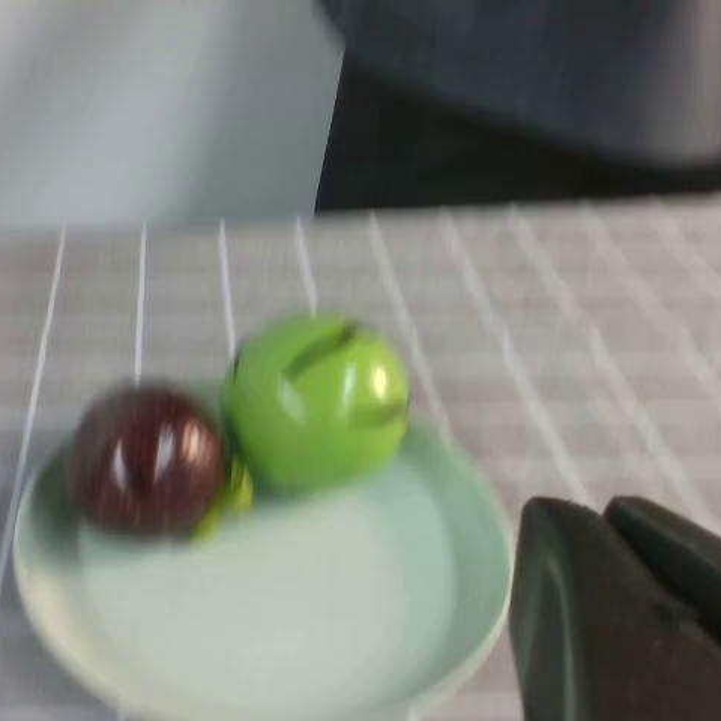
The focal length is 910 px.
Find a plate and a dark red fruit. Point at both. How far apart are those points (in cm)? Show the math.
Plate: pixel (350, 601), depth ≈ 35.2 cm
Dark red fruit: pixel (147, 457), depth ≈ 33.7 cm
Difference across the image ≈ 9.5 cm
Depth difference = 35.2 - 33.7 = 1.5 cm
Total distance = √(difference across the image² + depth difference²) = √(9.5² + 1.5²) = 9.6 cm
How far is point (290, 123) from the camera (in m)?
0.866
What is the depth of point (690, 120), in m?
0.587
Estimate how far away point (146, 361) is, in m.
0.473
